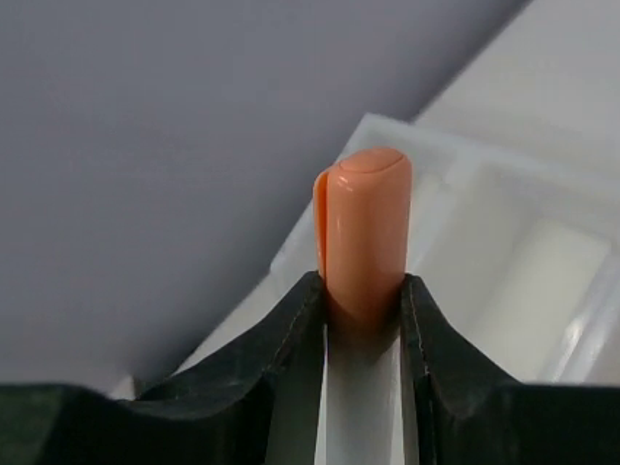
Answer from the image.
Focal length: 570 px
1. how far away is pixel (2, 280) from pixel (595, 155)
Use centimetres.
about 51.5 cm
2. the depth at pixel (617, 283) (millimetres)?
about 248 mm
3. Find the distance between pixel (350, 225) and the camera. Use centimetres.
about 12.6 cm
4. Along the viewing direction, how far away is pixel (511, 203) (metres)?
about 0.357 m
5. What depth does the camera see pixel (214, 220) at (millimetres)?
about 579 mm
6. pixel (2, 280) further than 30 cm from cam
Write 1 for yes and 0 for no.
1
